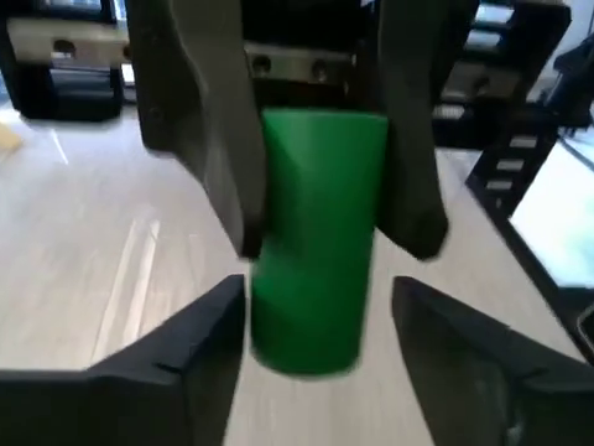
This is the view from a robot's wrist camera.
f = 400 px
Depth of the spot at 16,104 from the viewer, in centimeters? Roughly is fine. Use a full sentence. The depth of the spot at 16,104 is 12 cm.
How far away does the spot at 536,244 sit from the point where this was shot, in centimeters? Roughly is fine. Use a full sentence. The z-distance from the camera to the spot at 536,244 is 177 cm.
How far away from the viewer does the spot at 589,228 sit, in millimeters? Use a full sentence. Looking through the camera, the spot at 589,228 is about 1894 mm away.
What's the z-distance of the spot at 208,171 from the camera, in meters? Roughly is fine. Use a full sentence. The depth of the spot at 208,171 is 0.10 m.
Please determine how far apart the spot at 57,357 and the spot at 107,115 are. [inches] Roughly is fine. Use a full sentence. The distance from the spot at 57,357 to the spot at 107,115 is 9 in.
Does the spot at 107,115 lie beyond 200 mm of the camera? No.
